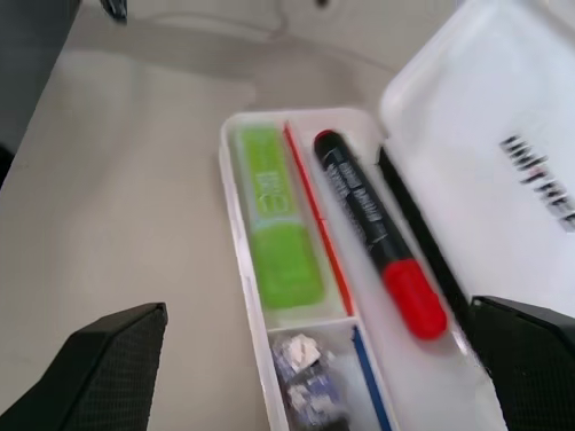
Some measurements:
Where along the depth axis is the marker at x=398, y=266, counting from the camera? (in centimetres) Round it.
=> 20 centimetres
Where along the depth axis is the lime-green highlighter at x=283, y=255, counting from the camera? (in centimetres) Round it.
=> 21 centimetres
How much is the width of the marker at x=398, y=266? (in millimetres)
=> 18 millimetres
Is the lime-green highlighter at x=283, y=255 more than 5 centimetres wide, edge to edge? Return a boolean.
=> false
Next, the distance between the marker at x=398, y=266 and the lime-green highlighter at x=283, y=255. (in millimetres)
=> 52 millimetres
